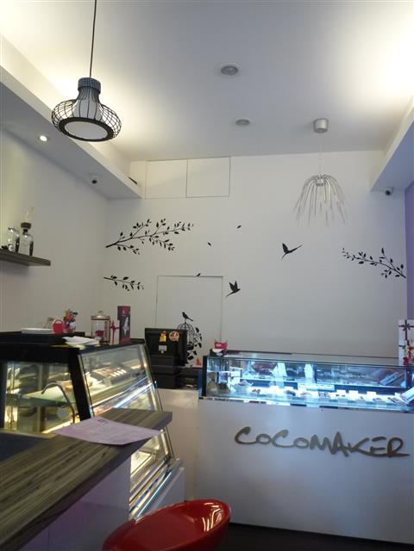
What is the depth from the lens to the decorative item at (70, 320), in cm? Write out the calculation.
Edges: (71, 310), (67, 333)
Actual size parallel to the image plane ≈ 16.9 cm
Size in the image = sqrt((71 - 67)^2 + (333 - 310)^2) = 23 px
Focal length ≈ 400 px
Distance = focal length * actual size / size in the image = 400 * 16.9 / 23 = 293.9 cm
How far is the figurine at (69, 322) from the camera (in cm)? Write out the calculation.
Edges: (70, 310), (67, 333)
Actual size parallel to the image plane ≈ 17.1 cm
Size in the image = sqrt((70 - 67)^2 + (333 - 310)^2) = 23 px
Distance = focal length * actual size / size in the image = 400 * 17.1 / 23 = 297.4 cm
